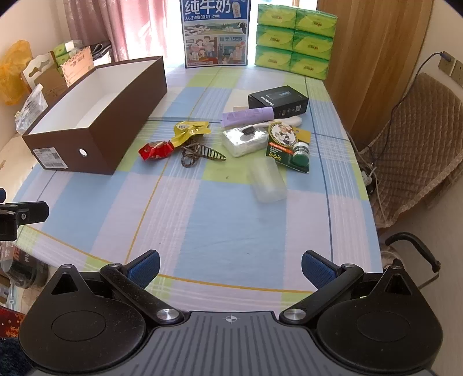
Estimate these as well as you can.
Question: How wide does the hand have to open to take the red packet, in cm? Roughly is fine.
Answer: 4

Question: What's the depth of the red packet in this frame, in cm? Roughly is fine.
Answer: 40

